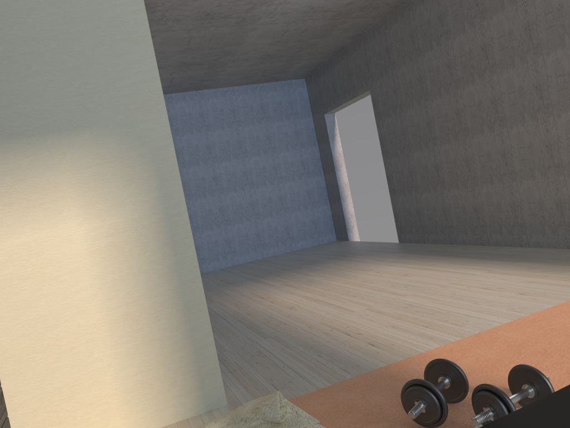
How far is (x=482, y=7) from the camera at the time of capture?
4.50 metres

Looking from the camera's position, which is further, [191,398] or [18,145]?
[191,398]

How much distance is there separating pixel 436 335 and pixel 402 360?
37 cm

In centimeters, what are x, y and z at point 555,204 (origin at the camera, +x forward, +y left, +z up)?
(420, -230, 8)

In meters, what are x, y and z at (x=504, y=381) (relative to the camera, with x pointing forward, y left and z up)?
(1.99, -0.89, -0.68)

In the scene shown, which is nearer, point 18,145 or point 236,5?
point 18,145

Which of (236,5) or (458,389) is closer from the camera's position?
(458,389)

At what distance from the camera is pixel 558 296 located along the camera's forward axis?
9.71ft

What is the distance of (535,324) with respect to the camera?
256 centimetres

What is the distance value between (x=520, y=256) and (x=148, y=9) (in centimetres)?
391

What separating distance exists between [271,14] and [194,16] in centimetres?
81

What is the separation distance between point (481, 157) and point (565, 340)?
2.92 meters

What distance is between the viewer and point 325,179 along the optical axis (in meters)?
8.27

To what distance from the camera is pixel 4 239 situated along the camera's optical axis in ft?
6.66

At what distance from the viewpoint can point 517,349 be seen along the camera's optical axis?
2.29 meters

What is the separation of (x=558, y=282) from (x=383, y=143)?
3523mm

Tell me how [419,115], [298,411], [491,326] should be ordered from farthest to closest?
[419,115], [491,326], [298,411]

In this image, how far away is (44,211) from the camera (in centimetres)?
208

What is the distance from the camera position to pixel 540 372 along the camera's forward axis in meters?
1.67

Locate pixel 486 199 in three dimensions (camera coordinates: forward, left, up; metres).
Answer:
(4.94, -2.01, 0.15)

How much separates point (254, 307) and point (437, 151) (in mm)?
2739

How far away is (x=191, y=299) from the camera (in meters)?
2.28

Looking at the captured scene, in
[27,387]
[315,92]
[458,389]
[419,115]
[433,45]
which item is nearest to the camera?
[458,389]
